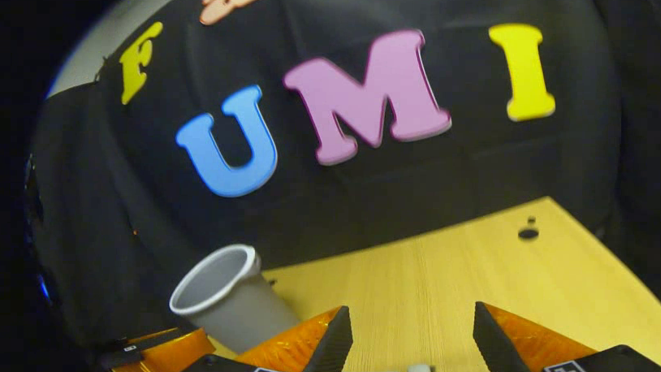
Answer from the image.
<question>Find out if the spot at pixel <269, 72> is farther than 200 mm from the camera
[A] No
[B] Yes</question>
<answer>[B]</answer>
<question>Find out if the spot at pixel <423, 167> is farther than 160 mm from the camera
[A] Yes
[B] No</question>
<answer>[A]</answer>
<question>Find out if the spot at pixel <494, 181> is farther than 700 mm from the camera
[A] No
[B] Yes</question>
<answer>[A]</answer>
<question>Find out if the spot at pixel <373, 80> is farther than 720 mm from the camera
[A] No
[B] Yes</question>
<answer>[A]</answer>
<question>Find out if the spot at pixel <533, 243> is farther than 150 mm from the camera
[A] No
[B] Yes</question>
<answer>[B]</answer>
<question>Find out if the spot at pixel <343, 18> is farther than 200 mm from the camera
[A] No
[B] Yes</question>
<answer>[B]</answer>
